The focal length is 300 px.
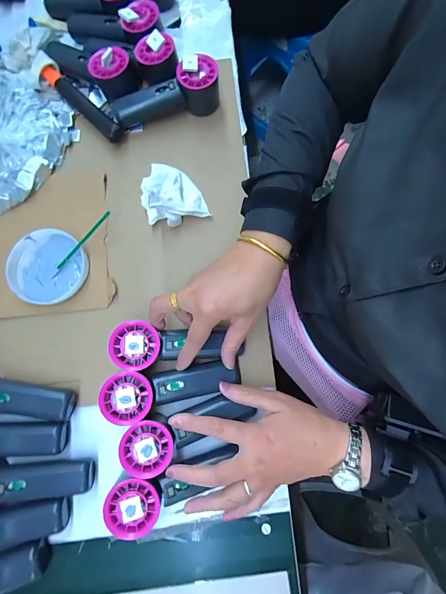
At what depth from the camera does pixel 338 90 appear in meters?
0.287

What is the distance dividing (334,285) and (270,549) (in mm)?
316

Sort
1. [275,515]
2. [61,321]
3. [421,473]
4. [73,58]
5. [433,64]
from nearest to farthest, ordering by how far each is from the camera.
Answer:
1. [433,64]
2. [421,473]
3. [275,515]
4. [61,321]
5. [73,58]

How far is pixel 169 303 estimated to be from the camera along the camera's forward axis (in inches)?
12.35

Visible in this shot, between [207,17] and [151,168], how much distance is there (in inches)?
12.08

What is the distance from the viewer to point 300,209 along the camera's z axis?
30.6cm

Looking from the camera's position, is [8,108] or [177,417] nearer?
[177,417]

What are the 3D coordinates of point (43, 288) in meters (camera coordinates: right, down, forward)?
(-0.241, -0.011, 0.396)

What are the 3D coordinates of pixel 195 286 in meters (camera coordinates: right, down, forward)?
(-0.028, -0.011, 0.306)

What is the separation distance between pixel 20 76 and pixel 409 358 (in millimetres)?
617

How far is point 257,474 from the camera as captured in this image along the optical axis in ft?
0.998

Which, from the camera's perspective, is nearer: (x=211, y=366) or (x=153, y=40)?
(x=211, y=366)

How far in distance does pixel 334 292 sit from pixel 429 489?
21.6cm

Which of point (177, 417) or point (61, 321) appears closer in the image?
point (177, 417)

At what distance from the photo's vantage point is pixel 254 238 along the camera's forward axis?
29.9 cm

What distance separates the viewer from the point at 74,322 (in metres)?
0.396

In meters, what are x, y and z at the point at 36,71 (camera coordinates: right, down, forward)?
(-0.278, -0.336, 0.441)

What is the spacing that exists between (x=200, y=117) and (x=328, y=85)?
0.739 feet

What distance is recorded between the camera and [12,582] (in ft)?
1.043

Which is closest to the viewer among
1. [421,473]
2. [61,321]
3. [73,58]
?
[421,473]

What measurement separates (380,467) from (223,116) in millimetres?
495

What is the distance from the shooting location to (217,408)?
13.59 inches

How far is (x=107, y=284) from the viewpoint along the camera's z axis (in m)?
0.397
